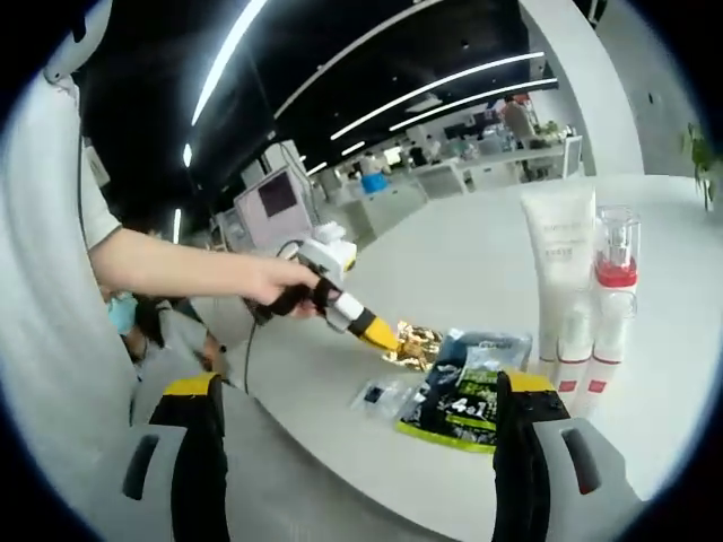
Measure the straight-line distance from the surface at <412, 82> to the surface at <385, 141>. No need to be exact. -> About 1489 millimetres
which one closer to camera, the surface at <412, 82> or the surface at <363, 328>? -> The surface at <363, 328>
How far does the surface at <253, 454> lie from the point of view of this shot? No need to be exact. -> About 225 millimetres
Range to the surface at <177, 226>? No need to be exact. -> About 3442 millimetres
